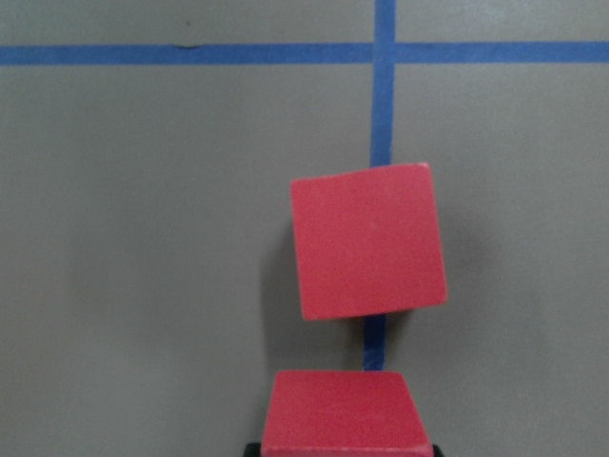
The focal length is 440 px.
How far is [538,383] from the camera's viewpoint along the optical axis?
194mm

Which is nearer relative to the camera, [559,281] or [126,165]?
[559,281]

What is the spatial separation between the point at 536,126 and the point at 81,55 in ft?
0.73

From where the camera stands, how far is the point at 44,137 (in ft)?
0.73

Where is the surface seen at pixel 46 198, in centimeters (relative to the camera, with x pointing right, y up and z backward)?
(-13.0, 1.4, -22.0)

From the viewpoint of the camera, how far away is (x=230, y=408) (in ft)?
0.67

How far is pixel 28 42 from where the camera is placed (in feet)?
0.74

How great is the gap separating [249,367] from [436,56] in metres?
0.17

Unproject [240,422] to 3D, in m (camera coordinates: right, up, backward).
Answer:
(-0.030, -0.091, -0.205)

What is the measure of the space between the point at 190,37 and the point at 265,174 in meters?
0.08

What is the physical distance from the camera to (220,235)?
211 mm

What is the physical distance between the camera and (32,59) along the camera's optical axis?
224mm

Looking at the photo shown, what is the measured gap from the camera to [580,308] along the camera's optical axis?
194mm

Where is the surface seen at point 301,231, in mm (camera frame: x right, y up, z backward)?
(-1, -2, -154)

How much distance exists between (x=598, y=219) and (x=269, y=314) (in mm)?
154

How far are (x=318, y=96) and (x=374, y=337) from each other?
116 mm

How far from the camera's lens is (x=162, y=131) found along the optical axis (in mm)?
216

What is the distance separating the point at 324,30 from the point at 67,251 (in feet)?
0.55

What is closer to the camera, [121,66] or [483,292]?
[483,292]

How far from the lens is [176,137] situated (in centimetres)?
21.5
